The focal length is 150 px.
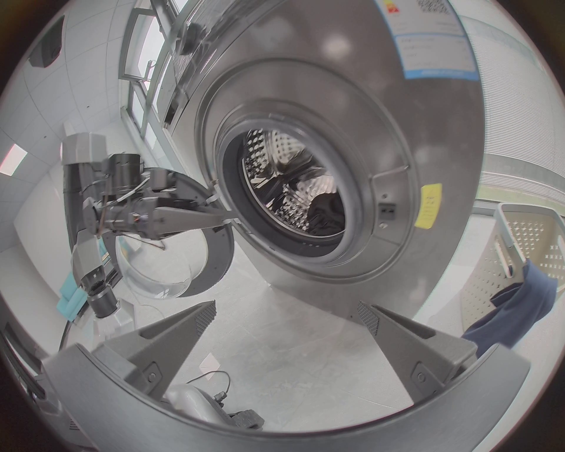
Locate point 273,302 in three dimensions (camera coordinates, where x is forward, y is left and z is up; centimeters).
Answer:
(63.0, 4.3, -34.1)

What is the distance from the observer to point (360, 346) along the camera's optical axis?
1.222 ft

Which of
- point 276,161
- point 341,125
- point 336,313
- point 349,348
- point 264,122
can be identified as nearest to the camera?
point 341,125

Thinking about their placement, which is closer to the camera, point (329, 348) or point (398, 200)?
point (398, 200)

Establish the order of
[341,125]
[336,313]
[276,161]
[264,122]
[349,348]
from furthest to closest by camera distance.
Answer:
[276,161] → [336,313] → [349,348] → [264,122] → [341,125]

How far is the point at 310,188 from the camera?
590 mm

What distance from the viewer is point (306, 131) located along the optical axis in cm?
15.7

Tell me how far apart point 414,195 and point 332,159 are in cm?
9.8

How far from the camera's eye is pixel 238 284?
783 mm

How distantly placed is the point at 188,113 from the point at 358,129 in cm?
31.4

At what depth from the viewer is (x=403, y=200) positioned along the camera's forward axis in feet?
0.46

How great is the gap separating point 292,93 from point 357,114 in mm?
73

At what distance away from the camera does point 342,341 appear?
0.41m

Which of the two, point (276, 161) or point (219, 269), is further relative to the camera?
point (276, 161)

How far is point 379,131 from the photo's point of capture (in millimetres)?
114

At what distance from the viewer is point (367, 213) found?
183 mm

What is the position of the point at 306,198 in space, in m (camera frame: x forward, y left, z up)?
(0.619, -0.097, 0.109)

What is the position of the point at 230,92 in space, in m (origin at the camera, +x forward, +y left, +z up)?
(0.169, 0.075, 0.190)

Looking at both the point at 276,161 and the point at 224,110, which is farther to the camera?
the point at 276,161

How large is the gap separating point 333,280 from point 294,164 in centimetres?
42.5

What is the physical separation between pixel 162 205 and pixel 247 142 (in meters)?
0.22

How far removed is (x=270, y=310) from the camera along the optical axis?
60.3 centimetres

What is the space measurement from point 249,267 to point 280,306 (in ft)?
1.11
